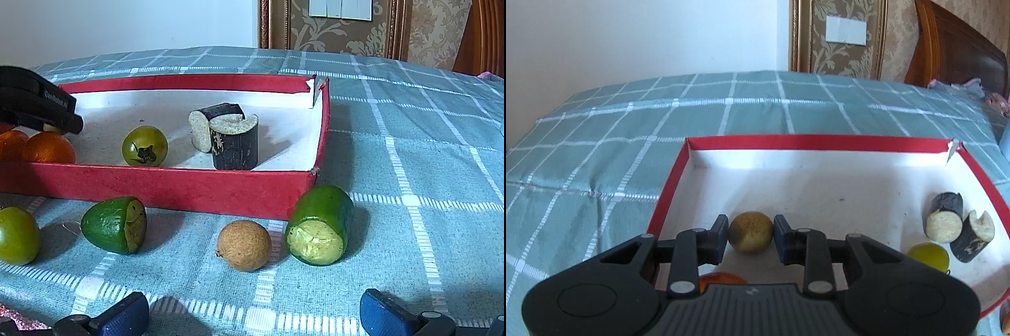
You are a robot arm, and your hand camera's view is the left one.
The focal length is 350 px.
teleop here, will the brown fruit near (243, 245) fit between the pads at 0.054 metres open? Yes or no?
Yes

Is the red box near (147, 185) nearer to the camera than the brown fruit near (243, 245), or the other way round? Use a full sentence.
For the brown fruit near (243, 245) versus the red box near (147, 185), closer to the camera is the brown fruit.

Please give distance of the red box near (147, 185) from the green tomato near (144, 145). A rough figure will do. Use a full sentence.
The 3D distance between the red box near (147, 185) and the green tomato near (144, 145) comes to 0.05 metres.

